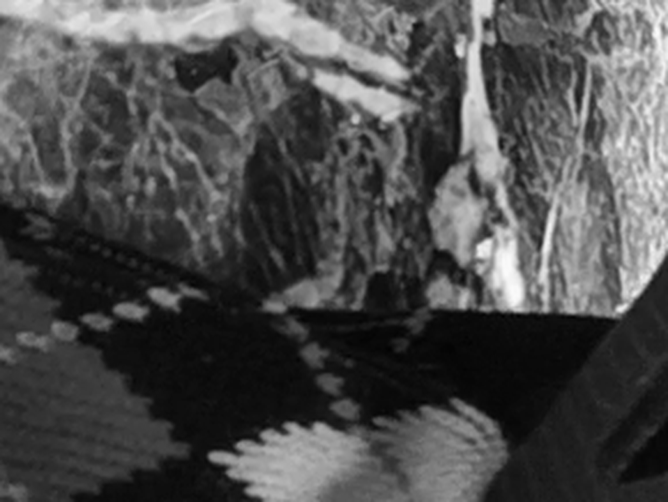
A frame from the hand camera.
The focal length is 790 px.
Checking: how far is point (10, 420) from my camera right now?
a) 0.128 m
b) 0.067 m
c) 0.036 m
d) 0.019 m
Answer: b
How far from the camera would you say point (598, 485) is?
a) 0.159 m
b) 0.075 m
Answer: b
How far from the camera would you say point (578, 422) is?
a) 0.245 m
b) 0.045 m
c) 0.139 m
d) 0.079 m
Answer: d
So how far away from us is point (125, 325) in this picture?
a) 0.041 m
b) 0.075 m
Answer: b
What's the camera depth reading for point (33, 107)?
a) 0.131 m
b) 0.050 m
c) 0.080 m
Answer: c
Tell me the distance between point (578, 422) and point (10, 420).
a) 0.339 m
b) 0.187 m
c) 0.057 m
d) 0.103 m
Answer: c
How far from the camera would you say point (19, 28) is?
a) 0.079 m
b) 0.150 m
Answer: a
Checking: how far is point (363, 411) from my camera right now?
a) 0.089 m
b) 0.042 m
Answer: a
